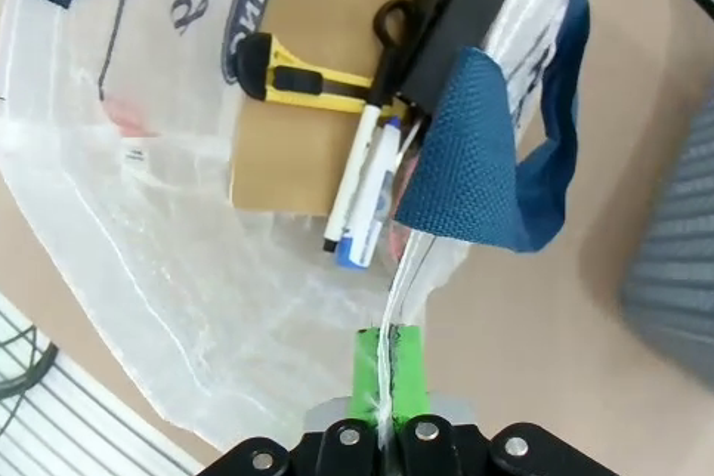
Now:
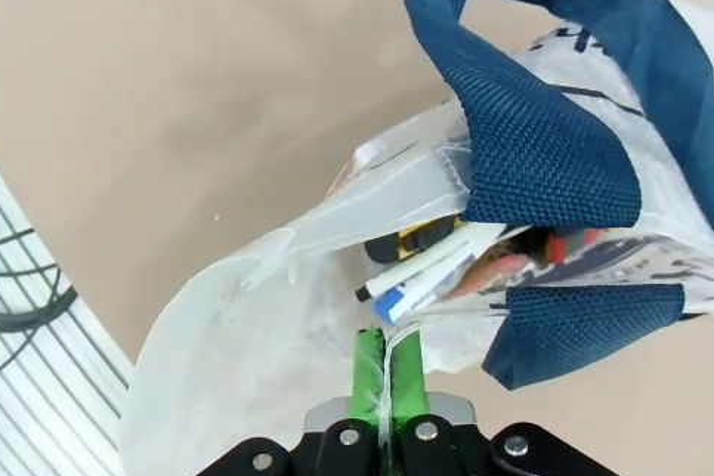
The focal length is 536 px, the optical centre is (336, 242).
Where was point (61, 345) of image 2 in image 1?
[56, 398]
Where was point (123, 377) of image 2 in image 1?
[116, 414]
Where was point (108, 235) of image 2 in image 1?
[45, 266]
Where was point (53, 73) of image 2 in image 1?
out of view
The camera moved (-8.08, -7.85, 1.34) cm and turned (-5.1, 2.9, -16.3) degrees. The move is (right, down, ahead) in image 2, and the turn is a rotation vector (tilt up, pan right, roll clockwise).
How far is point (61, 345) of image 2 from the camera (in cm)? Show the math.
Match in image 1: (56, 398)
Lens distortion: too large to triangulate
Depth by eye ≈ 50.9 cm
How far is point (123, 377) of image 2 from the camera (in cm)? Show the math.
Match in image 1: (116, 414)
Lens distortion: too large to triangulate
Depth by eye ≈ 51.6 cm
